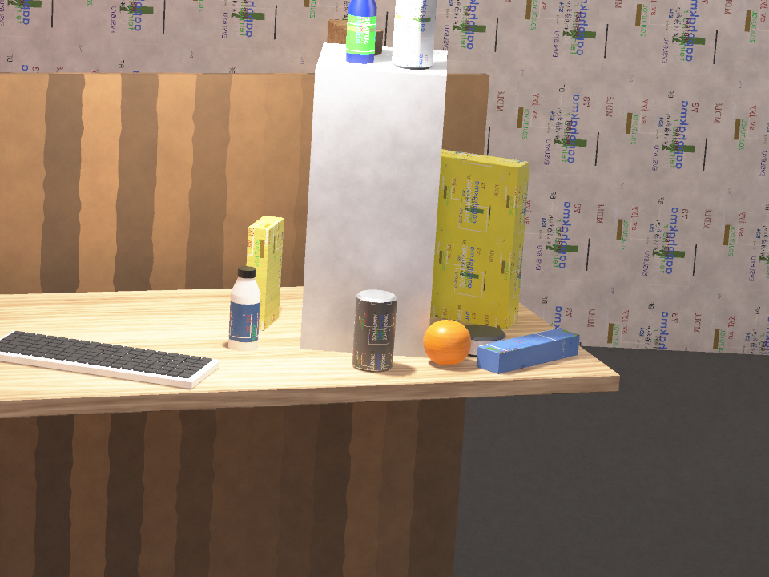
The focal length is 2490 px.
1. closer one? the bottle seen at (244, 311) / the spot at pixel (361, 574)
Should be the bottle seen at (244, 311).
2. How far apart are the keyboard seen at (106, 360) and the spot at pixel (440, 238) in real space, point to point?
It's about 0.69 metres.
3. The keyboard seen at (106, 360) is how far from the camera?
Estimated at 3.93 metres.
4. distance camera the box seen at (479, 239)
Looks like 4.29 metres.
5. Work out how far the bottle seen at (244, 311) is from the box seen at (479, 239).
I get 0.47 metres.
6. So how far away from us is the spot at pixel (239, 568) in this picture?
Roughly 4.73 metres.
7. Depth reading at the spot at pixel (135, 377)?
Roughly 3.88 metres from the viewpoint.
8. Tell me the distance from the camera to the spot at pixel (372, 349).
Looks like 4.00 metres.
